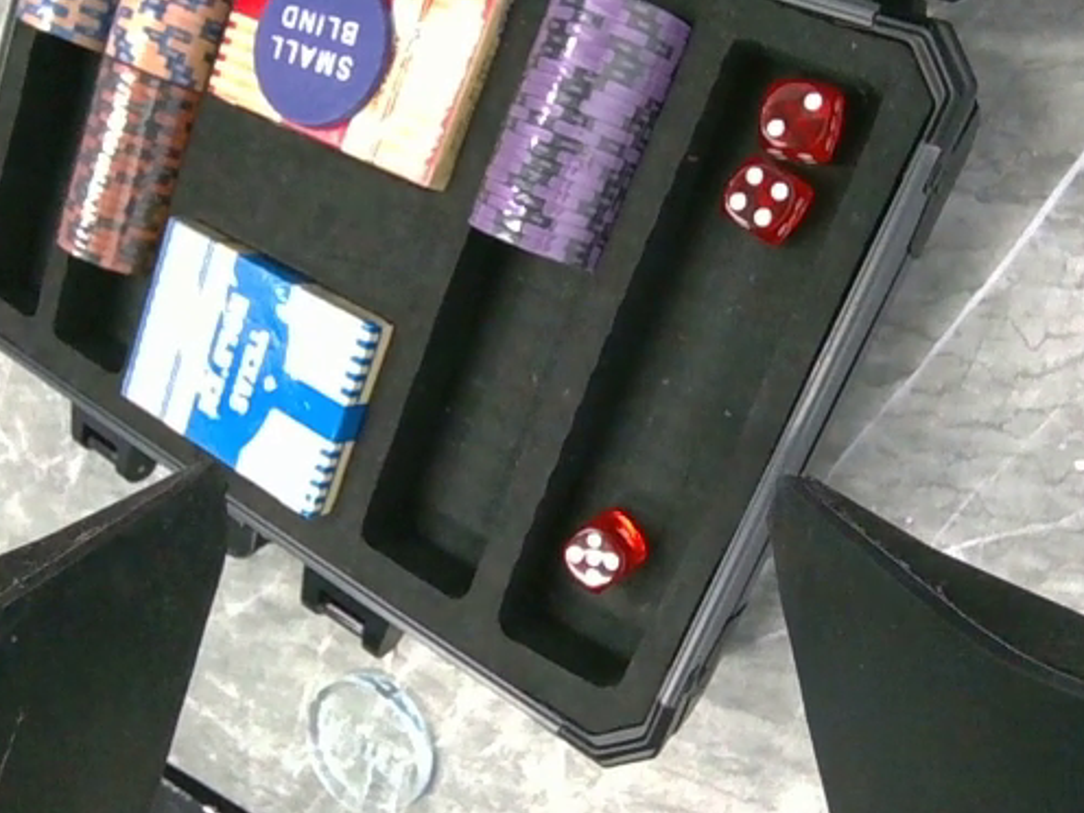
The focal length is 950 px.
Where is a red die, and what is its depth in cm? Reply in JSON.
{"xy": [805, 103], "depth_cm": 23.4}
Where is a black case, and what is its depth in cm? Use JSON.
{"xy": [626, 385], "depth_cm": 27.4}
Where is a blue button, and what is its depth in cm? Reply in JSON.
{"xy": [324, 27], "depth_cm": 27.5}
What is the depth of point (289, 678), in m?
0.41
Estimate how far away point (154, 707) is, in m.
0.12
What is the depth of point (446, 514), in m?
0.30
